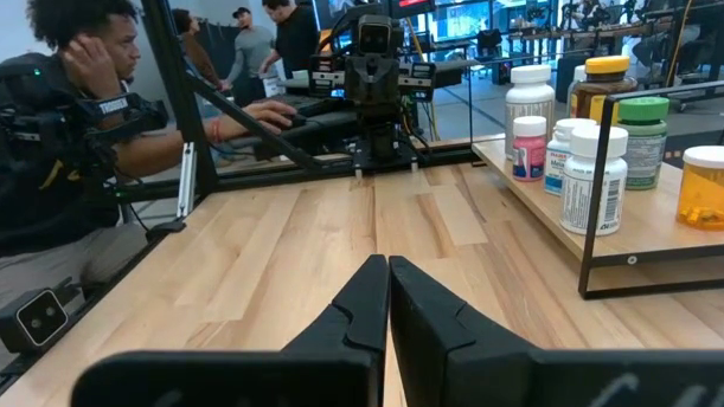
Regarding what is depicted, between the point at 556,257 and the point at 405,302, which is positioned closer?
the point at 405,302

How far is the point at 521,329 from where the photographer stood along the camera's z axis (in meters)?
0.325

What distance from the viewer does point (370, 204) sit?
61.5 centimetres

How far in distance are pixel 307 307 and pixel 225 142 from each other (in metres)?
0.521

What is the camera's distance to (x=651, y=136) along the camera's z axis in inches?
16.11

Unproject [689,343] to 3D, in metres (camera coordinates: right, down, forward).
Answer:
(0.245, 0.105, 0.290)

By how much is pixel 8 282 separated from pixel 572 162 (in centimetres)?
81.9

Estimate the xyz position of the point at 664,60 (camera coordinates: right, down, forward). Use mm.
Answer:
(2864, -1354, 3678)

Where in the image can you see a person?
(51, 206)

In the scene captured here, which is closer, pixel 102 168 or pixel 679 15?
pixel 102 168

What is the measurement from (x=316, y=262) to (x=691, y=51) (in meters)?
4.692

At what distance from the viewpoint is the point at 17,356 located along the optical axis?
0.368m

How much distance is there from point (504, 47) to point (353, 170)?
12.258ft

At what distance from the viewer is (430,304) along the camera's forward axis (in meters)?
0.075

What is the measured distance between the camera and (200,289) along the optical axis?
1.465 ft

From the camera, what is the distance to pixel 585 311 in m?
0.335

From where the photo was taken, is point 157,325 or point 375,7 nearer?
point 157,325

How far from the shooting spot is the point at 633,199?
1.377 feet
